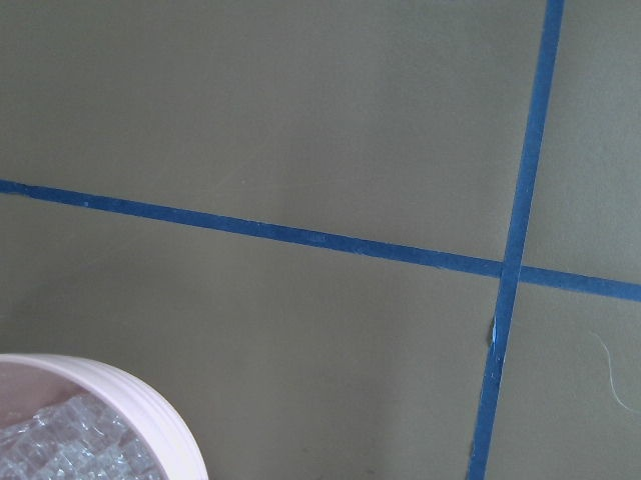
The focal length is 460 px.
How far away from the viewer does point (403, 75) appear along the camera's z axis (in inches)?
11.72

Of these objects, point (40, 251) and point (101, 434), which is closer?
point (101, 434)

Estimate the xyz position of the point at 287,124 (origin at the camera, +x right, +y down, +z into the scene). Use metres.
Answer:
(-0.022, -0.076, 0.308)

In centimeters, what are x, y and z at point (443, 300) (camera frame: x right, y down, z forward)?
(7.6, 3.9, 28.9)

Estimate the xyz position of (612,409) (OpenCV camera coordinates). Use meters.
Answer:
(0.172, 0.101, 0.272)

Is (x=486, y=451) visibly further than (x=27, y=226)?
No

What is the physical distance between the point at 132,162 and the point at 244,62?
0.10 meters

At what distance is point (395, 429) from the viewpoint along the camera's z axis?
0.953 ft

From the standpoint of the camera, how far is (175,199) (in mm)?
318

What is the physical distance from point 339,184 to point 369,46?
0.302 ft

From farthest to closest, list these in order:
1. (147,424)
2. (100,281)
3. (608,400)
(100,281), (608,400), (147,424)

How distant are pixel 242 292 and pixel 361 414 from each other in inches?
4.31

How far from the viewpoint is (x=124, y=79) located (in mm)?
327

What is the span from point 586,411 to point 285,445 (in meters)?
0.18

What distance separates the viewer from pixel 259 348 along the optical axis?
0.30 metres

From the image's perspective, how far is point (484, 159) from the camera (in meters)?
0.29

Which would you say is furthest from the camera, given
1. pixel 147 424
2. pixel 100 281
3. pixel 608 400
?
pixel 100 281

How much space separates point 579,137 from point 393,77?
4.70 inches

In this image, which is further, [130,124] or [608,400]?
[130,124]

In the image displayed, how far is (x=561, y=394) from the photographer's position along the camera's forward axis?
0.908ft

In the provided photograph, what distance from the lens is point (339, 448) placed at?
0.968 feet

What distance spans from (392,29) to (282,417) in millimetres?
262

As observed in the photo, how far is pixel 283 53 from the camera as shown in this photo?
1.017 feet
